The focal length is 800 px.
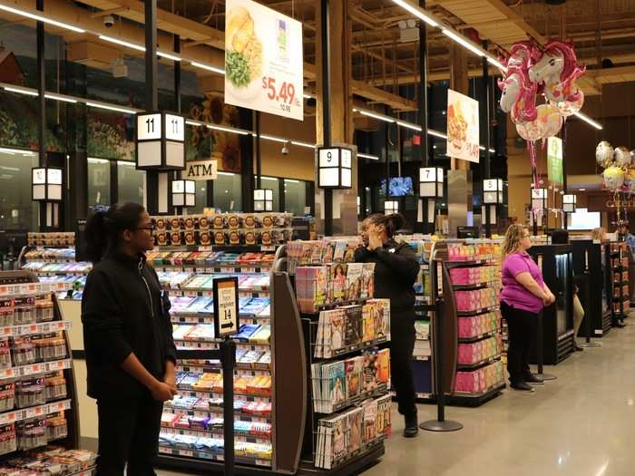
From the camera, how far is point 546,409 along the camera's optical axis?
24.0ft

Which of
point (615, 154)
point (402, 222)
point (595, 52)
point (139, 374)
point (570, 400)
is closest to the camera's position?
point (139, 374)

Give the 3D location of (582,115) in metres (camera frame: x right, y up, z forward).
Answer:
(6.10, 2.82, 18.41)

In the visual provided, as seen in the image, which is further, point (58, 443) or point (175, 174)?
point (175, 174)

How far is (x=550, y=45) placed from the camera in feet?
33.1

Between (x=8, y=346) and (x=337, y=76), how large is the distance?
1079 cm

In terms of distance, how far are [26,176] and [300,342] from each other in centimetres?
1227

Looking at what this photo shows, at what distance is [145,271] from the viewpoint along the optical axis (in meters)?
3.66

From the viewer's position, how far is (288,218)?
5.58 metres

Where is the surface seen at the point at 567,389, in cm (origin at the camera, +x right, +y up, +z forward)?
(257, -156, 823)

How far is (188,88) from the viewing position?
19656mm

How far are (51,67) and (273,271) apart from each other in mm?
12268

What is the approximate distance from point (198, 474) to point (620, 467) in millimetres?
2884

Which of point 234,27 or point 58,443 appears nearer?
point 58,443

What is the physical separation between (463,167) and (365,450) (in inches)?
535

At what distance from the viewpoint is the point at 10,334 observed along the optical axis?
3.58 metres

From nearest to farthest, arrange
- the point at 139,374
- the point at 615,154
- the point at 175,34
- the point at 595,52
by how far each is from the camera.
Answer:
the point at 139,374, the point at 175,34, the point at 615,154, the point at 595,52

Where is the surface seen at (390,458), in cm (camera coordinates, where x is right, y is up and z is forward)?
(53, -158, 575)

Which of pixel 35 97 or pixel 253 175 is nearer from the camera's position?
pixel 35 97

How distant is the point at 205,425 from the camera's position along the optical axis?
18.0 feet

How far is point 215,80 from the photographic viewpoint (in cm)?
1959

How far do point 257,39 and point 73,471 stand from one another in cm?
486

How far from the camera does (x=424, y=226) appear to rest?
14750mm
